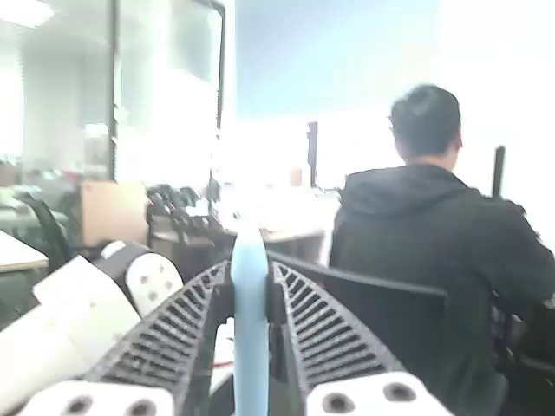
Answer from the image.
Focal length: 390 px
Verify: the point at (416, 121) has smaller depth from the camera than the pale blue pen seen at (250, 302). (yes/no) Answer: no
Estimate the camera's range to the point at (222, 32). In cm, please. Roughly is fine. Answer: 359 cm
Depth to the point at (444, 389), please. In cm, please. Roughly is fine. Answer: 73 cm
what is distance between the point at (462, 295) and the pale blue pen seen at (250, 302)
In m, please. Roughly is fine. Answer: 0.75 m
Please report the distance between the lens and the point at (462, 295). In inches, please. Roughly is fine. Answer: 30 in
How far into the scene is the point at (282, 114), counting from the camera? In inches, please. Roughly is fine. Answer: 129 in
